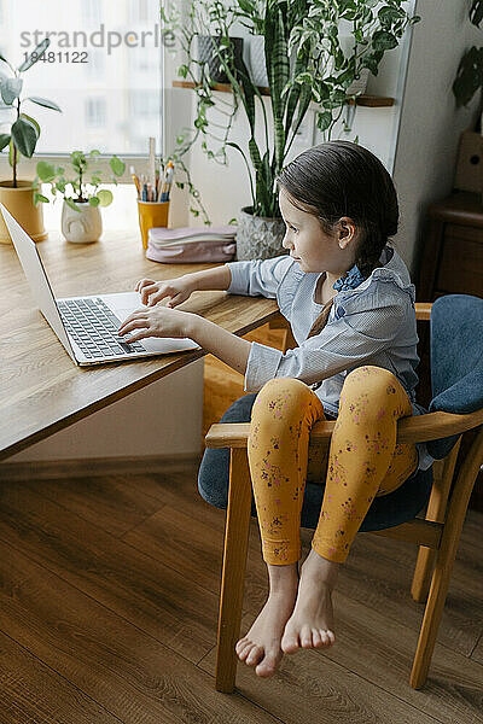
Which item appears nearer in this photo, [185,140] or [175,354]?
[175,354]

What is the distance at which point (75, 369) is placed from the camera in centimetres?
129

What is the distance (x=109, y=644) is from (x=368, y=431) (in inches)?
35.1

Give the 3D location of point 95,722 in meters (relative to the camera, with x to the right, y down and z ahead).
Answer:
(-0.30, 0.74, 1.48)

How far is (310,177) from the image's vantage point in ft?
4.35

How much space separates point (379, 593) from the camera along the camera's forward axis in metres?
1.85

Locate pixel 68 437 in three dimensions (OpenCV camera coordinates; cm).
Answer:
(-53, 23, 221)

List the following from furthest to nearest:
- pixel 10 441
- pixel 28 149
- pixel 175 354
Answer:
1. pixel 28 149
2. pixel 175 354
3. pixel 10 441

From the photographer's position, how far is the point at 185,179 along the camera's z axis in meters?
2.18

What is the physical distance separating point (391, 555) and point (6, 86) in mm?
1570

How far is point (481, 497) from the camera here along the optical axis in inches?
83.7

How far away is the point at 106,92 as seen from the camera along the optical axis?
2.01 metres

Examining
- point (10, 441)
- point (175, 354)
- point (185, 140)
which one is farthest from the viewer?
point (185, 140)

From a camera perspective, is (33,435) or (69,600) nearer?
(33,435)

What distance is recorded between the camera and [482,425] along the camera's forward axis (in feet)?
4.56

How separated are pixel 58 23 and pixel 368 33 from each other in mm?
815

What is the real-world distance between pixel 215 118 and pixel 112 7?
394mm

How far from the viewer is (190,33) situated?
78.2 inches

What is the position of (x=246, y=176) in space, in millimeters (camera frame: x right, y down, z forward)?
(16, -534, 2070)

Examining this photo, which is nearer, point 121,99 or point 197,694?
point 197,694

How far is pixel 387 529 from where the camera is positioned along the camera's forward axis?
1.38 meters

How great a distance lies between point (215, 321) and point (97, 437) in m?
0.87

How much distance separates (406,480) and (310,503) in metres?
0.21
